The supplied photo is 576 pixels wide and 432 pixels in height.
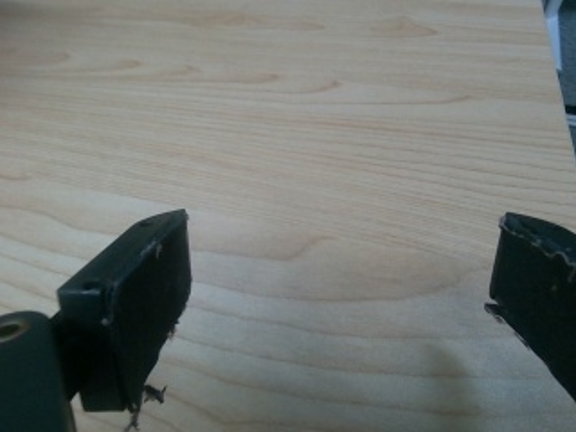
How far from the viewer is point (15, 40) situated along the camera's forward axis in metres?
0.261

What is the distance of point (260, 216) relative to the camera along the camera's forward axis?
153 mm

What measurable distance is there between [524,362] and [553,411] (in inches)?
0.53

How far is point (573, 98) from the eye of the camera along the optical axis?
1.036 m

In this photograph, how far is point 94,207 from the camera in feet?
0.534

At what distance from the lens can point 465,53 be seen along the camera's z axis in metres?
0.213

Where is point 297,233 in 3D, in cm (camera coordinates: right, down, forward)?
(0.4, 0.6, 14.7)

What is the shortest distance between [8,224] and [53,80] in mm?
107

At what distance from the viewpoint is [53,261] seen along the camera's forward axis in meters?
0.147

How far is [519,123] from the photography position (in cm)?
17.4

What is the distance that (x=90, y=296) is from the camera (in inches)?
2.47

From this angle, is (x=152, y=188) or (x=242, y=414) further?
(x=152, y=188)

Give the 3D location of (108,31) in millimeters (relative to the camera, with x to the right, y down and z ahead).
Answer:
(-117, -121, 260)

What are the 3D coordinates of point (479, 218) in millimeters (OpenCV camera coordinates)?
(72, 1, 144)

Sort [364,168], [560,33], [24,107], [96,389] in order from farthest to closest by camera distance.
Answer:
[560,33], [24,107], [364,168], [96,389]

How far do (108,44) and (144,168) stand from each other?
125mm

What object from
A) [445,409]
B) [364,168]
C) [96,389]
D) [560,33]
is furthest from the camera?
[560,33]

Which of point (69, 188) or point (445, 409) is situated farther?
point (69, 188)

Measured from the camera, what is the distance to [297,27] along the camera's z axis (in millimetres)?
244

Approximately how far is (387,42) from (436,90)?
53 mm

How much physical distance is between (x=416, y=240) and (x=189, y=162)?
0.102 meters

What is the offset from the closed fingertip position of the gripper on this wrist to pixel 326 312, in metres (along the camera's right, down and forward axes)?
(0.000, 0.025, 0.014)

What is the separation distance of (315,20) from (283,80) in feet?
0.220

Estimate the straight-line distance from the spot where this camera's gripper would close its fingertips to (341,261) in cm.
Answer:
2.8

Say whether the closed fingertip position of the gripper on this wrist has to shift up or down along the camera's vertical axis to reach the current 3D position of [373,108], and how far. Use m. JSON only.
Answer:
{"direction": "up", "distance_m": 0.058}

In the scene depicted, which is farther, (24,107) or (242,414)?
(24,107)

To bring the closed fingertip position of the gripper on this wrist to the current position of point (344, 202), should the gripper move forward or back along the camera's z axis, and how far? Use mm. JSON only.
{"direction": "forward", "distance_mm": 42}
